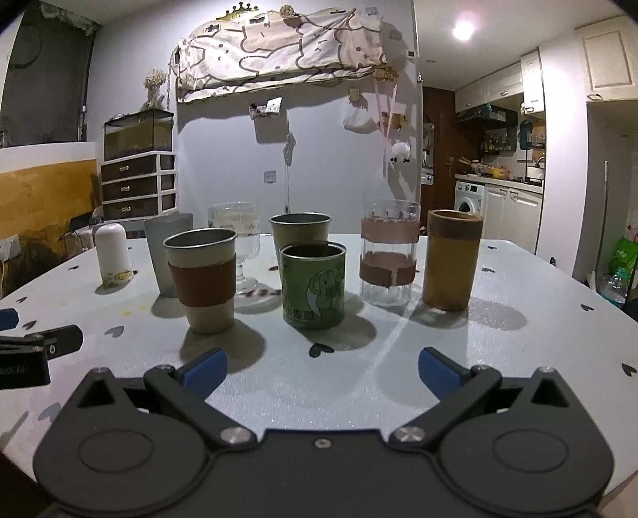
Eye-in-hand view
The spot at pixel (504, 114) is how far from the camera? 2250mm
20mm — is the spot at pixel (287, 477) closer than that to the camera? No
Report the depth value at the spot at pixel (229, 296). 304mm
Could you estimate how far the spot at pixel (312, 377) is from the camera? 250mm
